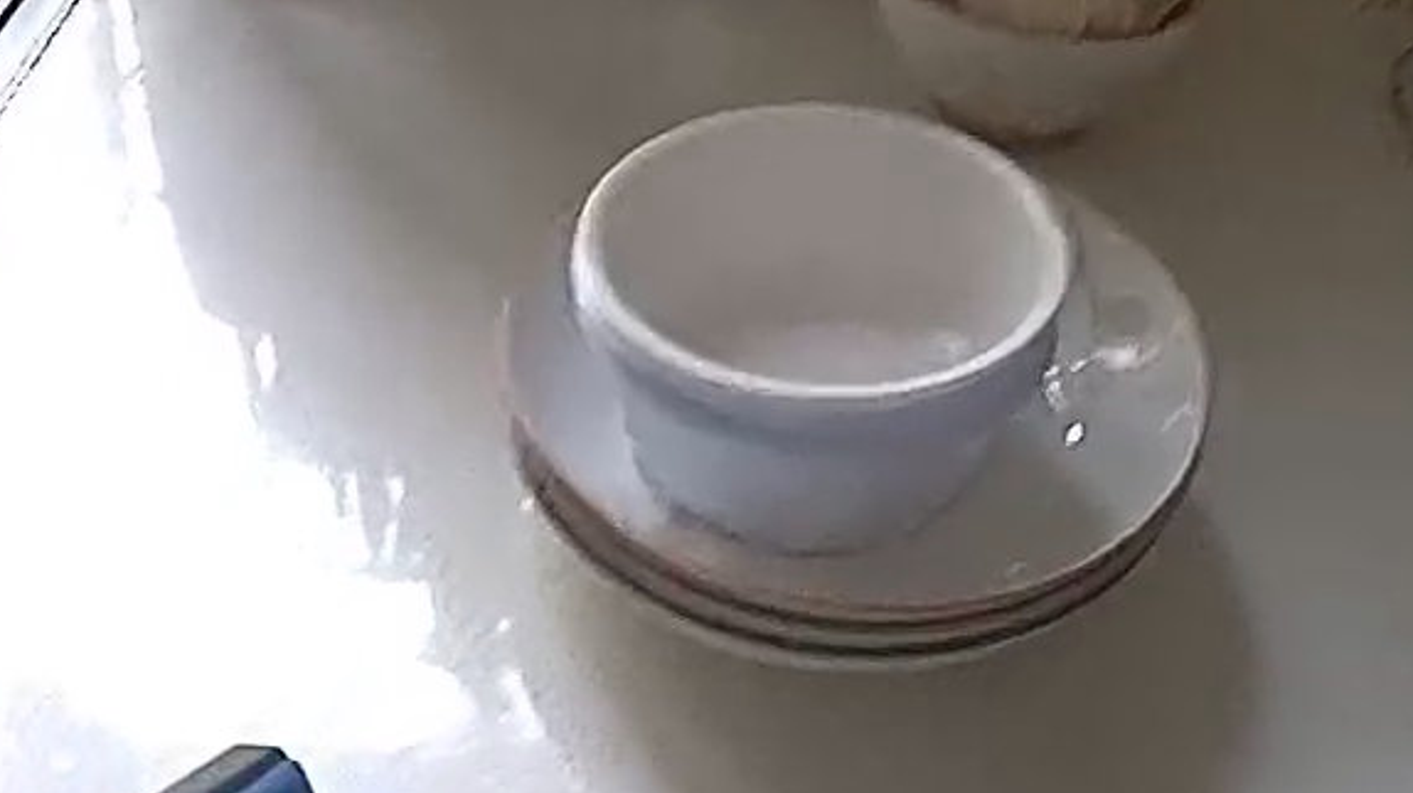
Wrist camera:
Prompt: Let's figure out how wide the white ceramic bowl at (813, 301) is.
(A) 4.5 inches
(B) 2.5 inches
Response: A

